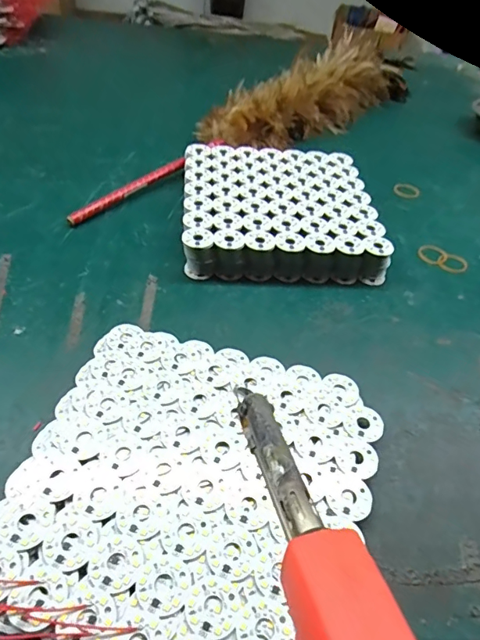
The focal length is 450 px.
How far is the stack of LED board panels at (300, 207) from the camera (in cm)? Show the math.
Opposite edges: (181, 239), (393, 245)
True size ~ 24.7 cm
Size in the image = sqrt((393 - 181)**2 + (245 - 239)**2) = 212 px
Distance = focal length * true size / size in the image = 450 * 24.7 / 212 = 52.4 cm
